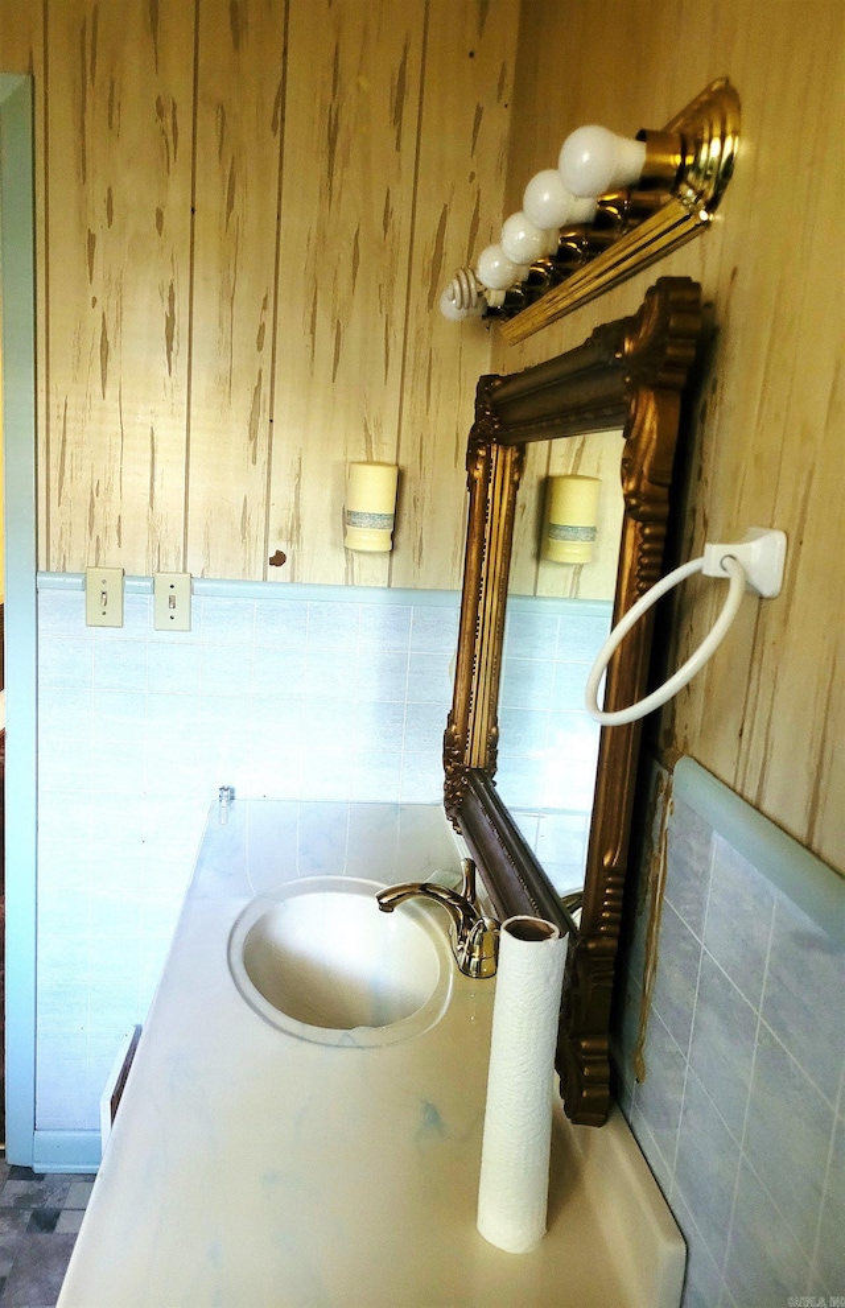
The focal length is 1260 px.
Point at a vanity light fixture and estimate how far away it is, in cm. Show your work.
Pixel: (601, 215)
Edge pixels: (456, 321), (738, 115)
Apparent size = √((738 - 456)² + (321 - 115)²) = 349 px
True size ≈ 34.5 cm
Distance = focal length × true size / apparent size = 1260 × 34.5 / 349 = 124.6 cm
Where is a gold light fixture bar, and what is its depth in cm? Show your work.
Pixel: (659, 226)
Edge pixels: (514, 342), (738, 97)
Apparent size = √((738 - 514)² + (342 - 97)²) = 332 px
True size ≈ 30.3 cm
Distance = focal length × true size / apparent size = 1260 × 30.3 / 332 = 115.0 cm
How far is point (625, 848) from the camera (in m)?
1.211
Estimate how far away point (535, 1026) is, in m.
1.130
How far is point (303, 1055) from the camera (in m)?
1.420
